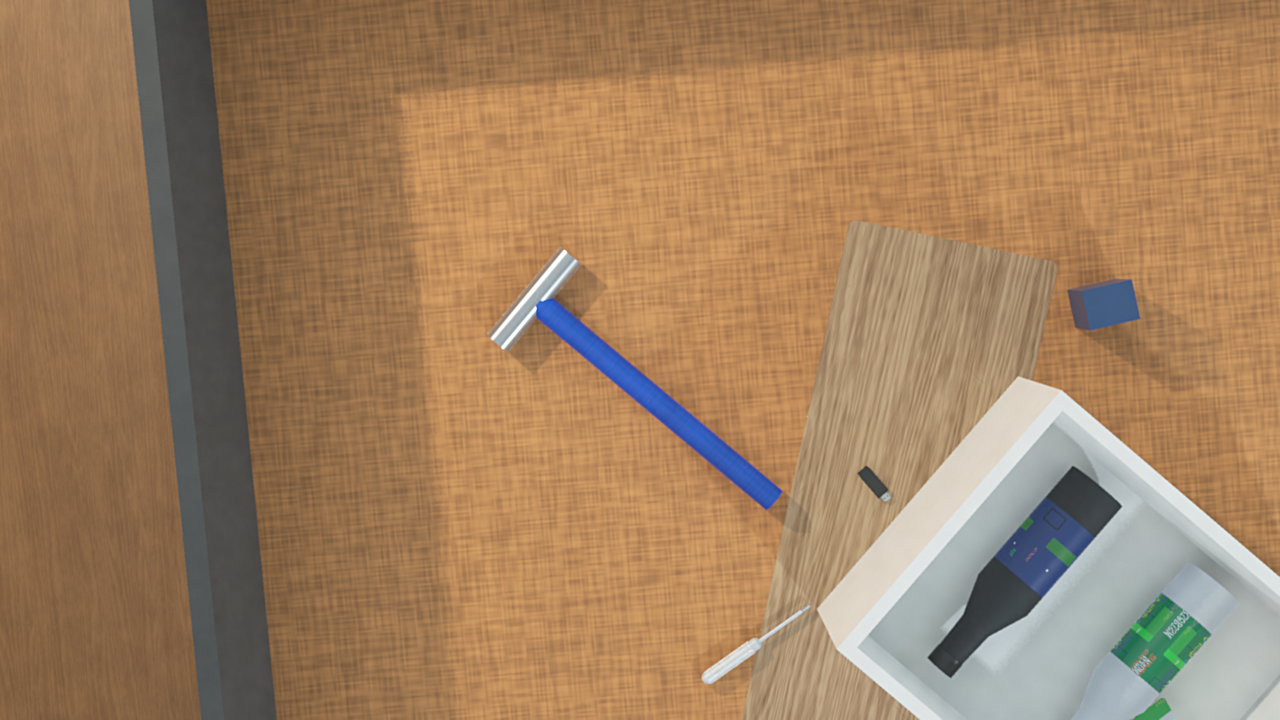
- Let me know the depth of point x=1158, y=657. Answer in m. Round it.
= 1.6
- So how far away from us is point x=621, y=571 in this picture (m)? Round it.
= 1.7
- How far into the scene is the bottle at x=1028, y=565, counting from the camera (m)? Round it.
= 1.6
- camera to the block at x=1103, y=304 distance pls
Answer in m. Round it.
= 1.6
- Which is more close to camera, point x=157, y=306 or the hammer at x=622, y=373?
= hammer at x=622, y=373
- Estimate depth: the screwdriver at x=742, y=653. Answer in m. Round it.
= 1.6
